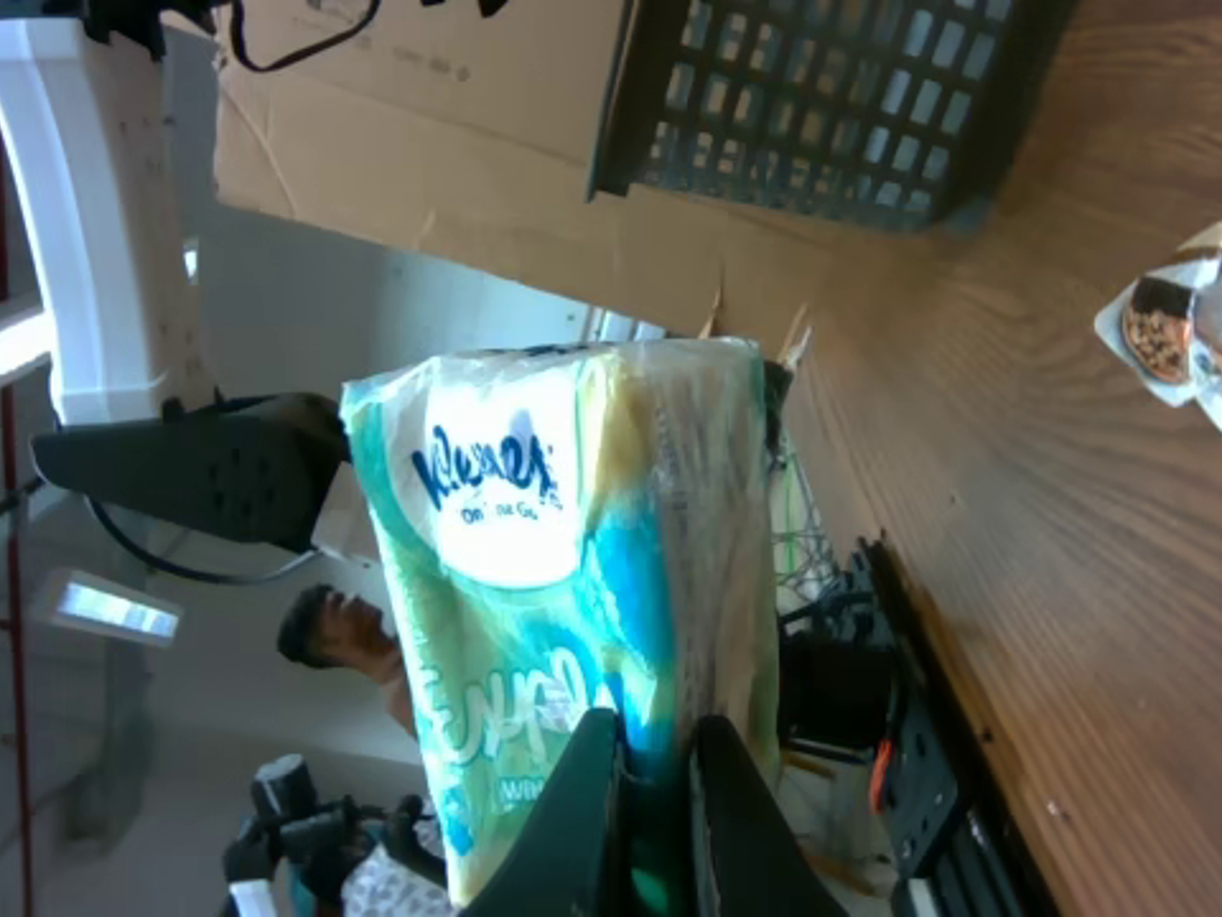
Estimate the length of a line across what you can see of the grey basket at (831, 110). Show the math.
Actual span ≈ 28.5 cm
Opposite edges: (604, 114), (1024, 114)
Span in pixels = 1024 - 604 = 420 px
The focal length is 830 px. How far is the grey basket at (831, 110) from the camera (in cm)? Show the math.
Depth = focal length * actual span / span in pixels = 830 * 28.5 / 420 = 56.3 cm
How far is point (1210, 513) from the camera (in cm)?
32.4
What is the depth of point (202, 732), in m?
4.47
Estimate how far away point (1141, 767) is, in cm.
32.3
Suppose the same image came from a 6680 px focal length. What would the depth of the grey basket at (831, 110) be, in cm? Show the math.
Depth = focal length * actual span / span in pixels = 6680 * 28.5 / 420 = 453.3 cm
